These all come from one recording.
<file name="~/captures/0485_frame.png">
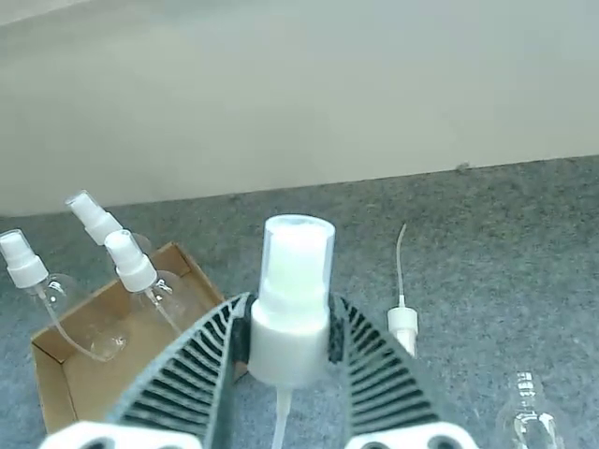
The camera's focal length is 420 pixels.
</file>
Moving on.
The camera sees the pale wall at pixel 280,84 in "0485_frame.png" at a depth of 40 centimetres.
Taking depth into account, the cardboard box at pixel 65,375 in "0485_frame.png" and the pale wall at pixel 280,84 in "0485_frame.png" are 33 centimetres apart.
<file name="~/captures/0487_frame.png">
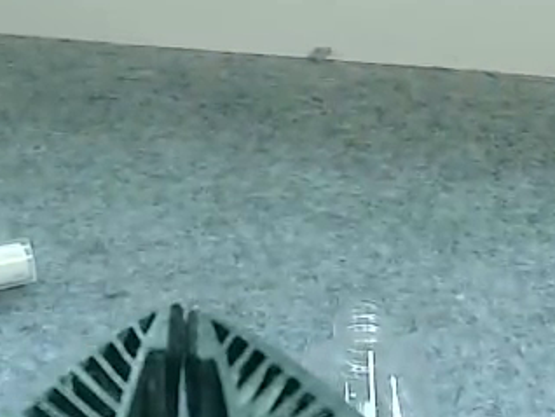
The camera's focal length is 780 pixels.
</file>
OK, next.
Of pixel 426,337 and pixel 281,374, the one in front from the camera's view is pixel 281,374.
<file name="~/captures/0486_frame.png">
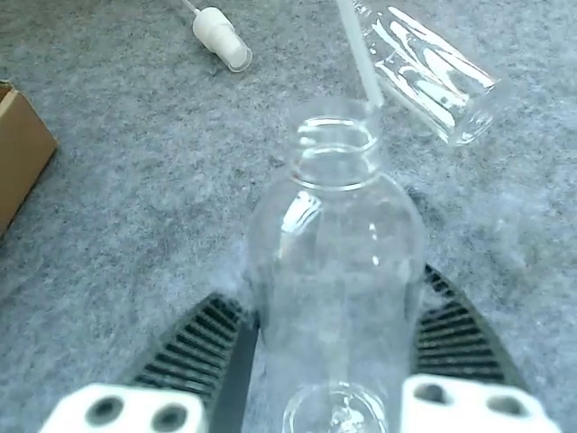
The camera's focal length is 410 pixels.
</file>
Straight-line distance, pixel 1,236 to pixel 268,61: 18 centimetres.
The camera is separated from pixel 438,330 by 10 centimetres.
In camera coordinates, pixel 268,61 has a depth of 26 centimetres.
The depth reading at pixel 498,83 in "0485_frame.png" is 37 centimetres.
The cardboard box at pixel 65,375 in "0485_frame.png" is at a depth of 39 centimetres.
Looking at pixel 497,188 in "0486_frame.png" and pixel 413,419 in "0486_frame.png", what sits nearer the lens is pixel 413,419 in "0486_frame.png".
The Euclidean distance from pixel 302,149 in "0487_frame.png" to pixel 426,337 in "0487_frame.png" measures 13 centimetres.
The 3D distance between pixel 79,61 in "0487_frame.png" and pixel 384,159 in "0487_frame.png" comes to 18 centimetres.
